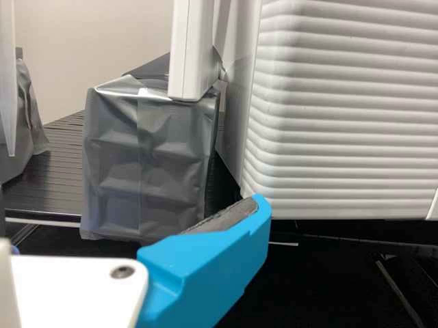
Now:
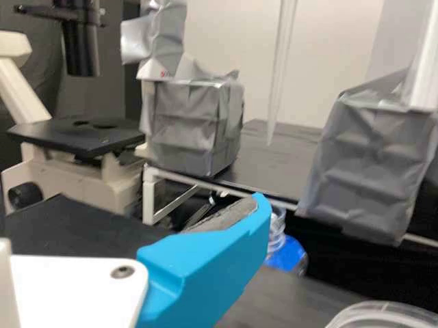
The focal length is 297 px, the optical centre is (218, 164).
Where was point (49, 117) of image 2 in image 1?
out of view
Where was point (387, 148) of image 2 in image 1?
[159, 148]
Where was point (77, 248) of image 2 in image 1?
out of view
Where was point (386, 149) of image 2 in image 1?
[159, 148]
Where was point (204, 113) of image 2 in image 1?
out of view
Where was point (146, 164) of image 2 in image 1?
out of view
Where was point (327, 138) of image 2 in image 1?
[90, 140]
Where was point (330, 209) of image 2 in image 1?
[119, 227]
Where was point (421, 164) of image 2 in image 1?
[199, 162]
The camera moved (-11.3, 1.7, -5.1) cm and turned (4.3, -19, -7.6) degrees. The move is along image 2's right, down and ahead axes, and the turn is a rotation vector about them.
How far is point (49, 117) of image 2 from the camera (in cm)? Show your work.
In image 1: out of view, so can't triangulate
Depth ≈ 51.7 cm
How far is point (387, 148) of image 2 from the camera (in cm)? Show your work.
In image 1: (159, 148)
Lens distortion: small
With the camera's turn undone = (159, 148) rotated by (-4.3, 19, 7.6) degrees = (259, 169)
Disparity in x = 259 − 387 = -128 px
Pixels from centre = 259 − 218 = 41 px
Depth = (focal length × move right − pixels from centre × move ahead) ÷ disparity = (297 × (-11.3) − 41 × (-5.1)) ÷ (-128) = (-3356.1 − (-209.1)) ÷ (-128) = -3147 ÷ (-128) = 24.6 cm
